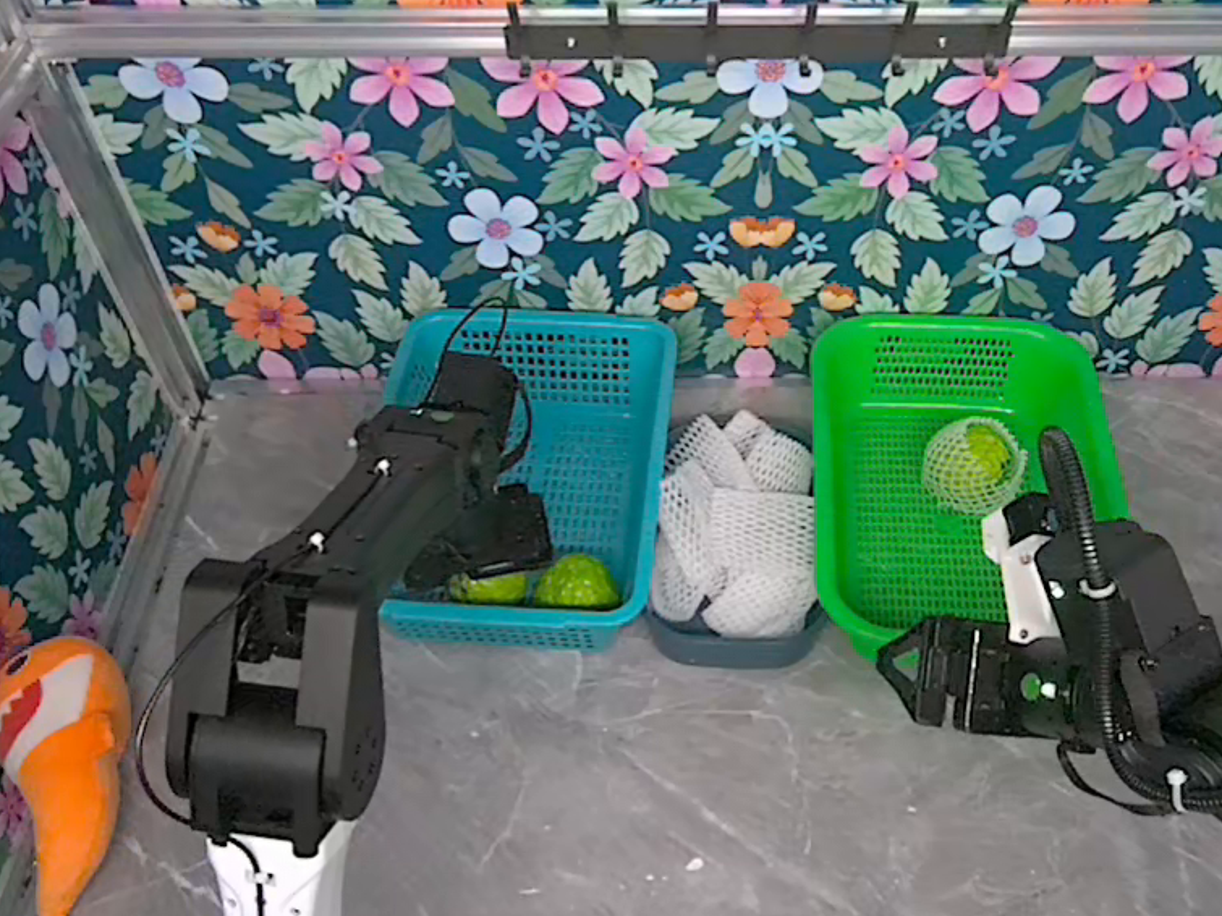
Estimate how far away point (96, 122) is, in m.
1.025
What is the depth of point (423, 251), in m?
1.134
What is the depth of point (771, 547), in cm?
101.0
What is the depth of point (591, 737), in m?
0.976
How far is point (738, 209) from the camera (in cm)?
110.2
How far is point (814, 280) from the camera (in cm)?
116.3
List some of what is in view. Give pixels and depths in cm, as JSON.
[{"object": "black hook rail", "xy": [711, 39], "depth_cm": 93.5}, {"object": "grey bin of nets", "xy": [678, 644], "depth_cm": 101.1}, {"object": "orange clownfish toy", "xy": [63, 759], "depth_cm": 88.4}]
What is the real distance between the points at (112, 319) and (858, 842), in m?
0.845
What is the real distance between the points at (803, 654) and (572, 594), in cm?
20.7
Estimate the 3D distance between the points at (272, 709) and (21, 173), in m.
0.650
